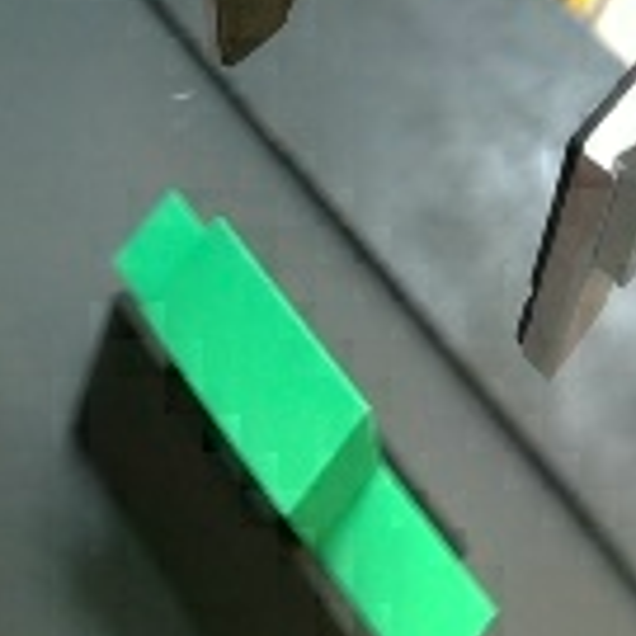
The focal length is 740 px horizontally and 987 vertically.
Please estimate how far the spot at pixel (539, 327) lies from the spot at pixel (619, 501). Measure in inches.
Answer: That's roughly 12.5 inches.
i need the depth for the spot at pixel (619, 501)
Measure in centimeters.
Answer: Approximately 40.2 centimeters.
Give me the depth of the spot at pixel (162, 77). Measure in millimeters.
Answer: I'd estimate 473 millimeters.
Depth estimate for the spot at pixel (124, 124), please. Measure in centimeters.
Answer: Close to 41.4 centimeters.
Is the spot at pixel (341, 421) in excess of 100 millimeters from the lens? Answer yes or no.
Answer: Yes.
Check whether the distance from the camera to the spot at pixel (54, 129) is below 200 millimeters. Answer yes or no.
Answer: No.
